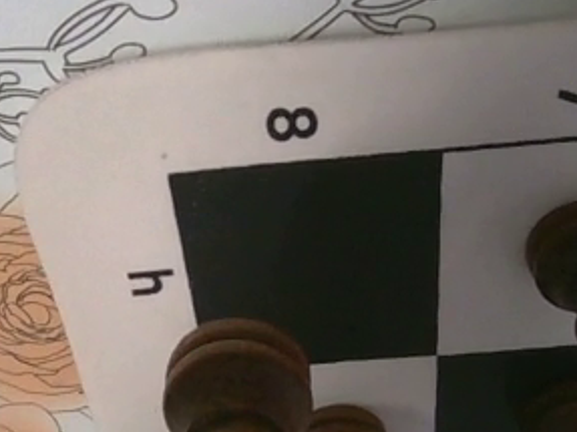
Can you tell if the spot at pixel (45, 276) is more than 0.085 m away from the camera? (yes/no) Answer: yes
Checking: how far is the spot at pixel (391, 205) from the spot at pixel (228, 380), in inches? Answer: about 1.6 in
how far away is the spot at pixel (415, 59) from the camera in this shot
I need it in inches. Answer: about 4.3 in
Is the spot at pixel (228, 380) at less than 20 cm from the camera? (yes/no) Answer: yes
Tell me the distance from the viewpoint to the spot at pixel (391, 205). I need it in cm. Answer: about 12.3 cm
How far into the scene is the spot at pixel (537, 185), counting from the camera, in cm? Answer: about 12.2 cm
